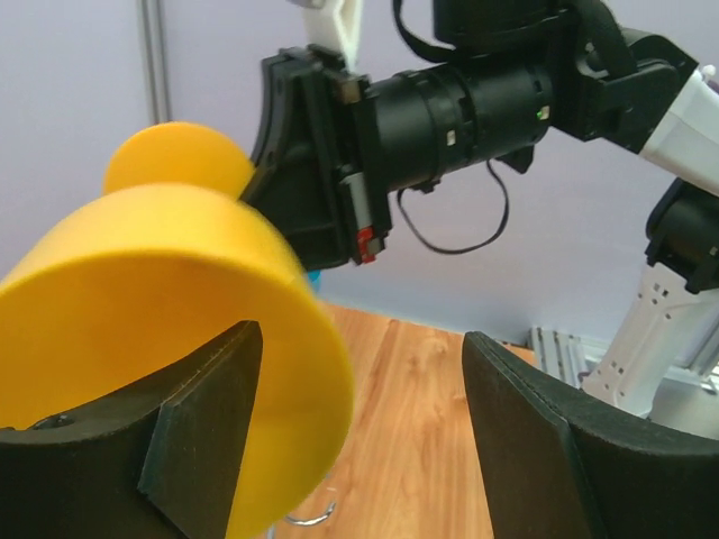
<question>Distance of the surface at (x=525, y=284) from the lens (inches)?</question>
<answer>34.7 inches.</answer>
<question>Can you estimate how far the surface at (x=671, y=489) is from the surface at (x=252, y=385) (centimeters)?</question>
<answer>11.0 centimeters.</answer>
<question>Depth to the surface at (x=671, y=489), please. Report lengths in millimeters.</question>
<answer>49 millimeters.</answer>
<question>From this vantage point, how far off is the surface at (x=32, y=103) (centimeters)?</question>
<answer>60.5 centimeters.</answer>
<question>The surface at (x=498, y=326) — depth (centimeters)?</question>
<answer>95.8 centimeters.</answer>
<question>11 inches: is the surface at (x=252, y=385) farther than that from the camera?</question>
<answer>No.</answer>
